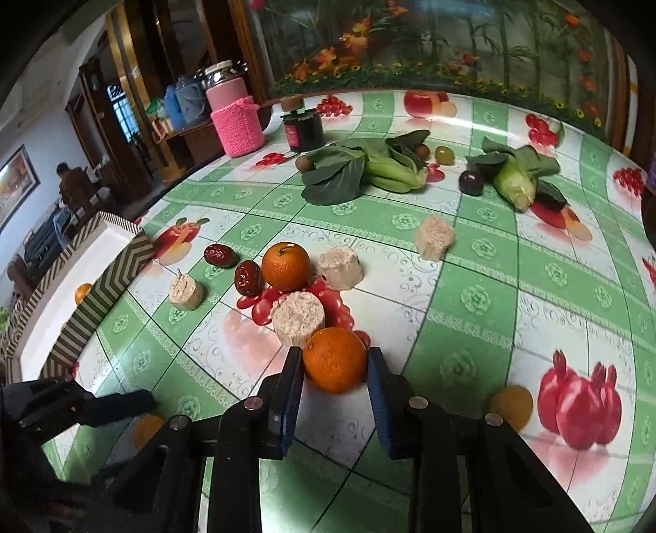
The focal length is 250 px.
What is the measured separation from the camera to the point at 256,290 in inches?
6.60

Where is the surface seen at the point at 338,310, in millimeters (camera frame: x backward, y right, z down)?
(-153, 5, 12)

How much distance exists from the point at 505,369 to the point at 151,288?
290 millimetres

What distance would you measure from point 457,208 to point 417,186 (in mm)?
42

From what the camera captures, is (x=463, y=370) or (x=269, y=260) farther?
(x=269, y=260)

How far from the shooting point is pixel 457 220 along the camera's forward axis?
189mm

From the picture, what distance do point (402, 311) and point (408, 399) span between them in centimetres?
7.1

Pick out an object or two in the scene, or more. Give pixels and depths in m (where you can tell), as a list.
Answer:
- corn cob (434, 238): 0.155 m
- red dates (248, 278): 0.165 m
- dark jar (301, 127): 0.307 m
- striped-rim tray (103, 283)
- pale cut chunk (298, 316): 0.132 m
- pink knit-covered jar (238, 119): 0.331 m

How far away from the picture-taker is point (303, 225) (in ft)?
0.70

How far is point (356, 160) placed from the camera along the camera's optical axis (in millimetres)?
212

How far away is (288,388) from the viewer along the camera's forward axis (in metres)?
0.09

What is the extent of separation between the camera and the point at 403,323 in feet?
0.46

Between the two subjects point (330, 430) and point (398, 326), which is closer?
point (330, 430)

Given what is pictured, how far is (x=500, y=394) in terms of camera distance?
9.1 cm

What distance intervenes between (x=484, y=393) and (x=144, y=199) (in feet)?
12.65

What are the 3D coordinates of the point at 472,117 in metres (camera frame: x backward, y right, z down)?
(-0.278, 0.223, -0.272)

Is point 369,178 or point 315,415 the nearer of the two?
point 315,415

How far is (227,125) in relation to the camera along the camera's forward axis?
0.33 meters
